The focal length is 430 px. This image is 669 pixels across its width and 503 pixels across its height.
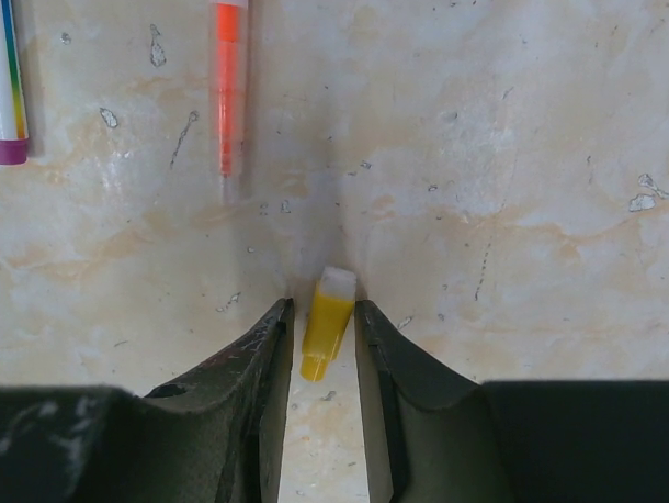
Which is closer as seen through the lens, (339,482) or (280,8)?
(280,8)

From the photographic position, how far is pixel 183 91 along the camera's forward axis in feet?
0.406

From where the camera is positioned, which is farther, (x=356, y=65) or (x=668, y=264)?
(x=668, y=264)

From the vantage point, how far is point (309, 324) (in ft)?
0.473

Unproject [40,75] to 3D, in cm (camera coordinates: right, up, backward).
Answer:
(-8.4, 5.0, -12.2)

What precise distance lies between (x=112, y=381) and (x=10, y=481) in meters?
0.152

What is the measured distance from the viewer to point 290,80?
0.123 meters

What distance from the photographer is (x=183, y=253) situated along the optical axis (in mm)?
143

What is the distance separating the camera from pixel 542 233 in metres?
0.140

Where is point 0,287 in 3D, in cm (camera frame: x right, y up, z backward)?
(-11.6, -1.2, -14.8)

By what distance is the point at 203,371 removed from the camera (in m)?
0.087

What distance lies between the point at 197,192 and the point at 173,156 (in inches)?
0.51

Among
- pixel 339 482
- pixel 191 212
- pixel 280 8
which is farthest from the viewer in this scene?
pixel 339 482

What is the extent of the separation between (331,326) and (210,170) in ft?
0.206

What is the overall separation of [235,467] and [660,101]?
0.483 ft

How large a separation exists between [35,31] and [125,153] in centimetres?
3.8

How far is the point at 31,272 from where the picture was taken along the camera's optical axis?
5.75 inches

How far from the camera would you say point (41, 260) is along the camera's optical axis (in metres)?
0.144

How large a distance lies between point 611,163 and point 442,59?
0.204 ft

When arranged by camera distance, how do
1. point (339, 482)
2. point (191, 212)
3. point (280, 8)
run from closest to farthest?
point (280, 8) < point (191, 212) < point (339, 482)

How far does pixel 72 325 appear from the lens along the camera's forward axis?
0.506 feet

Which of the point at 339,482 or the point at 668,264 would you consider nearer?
the point at 668,264

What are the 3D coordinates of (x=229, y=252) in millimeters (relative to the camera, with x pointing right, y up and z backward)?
(-35, 0, -143)
